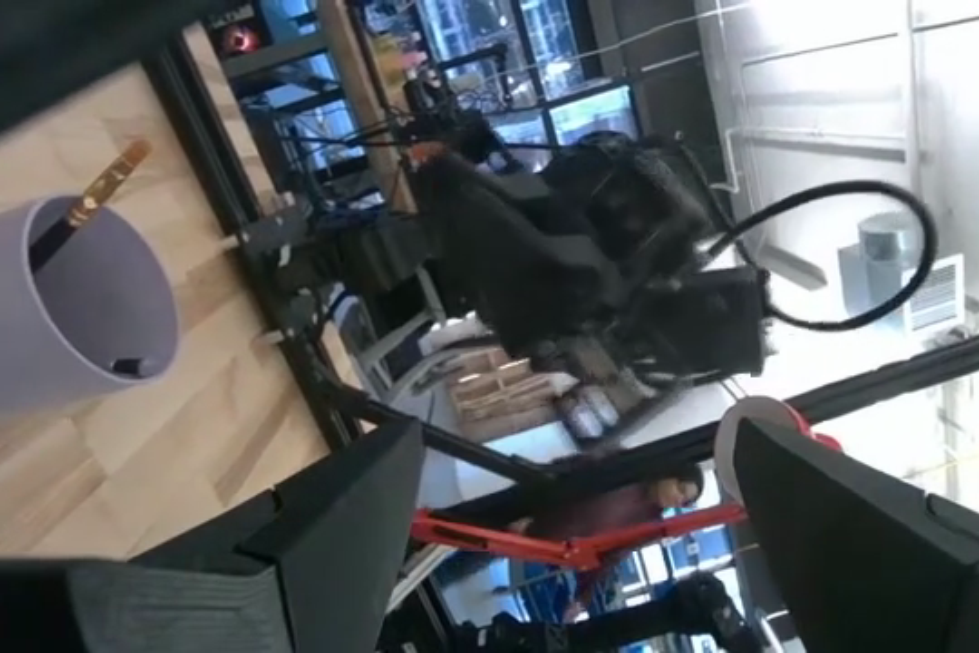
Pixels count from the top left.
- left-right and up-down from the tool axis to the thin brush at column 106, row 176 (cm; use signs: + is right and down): (-17.6, -3.5)
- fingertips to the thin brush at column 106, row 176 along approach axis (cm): 13.3
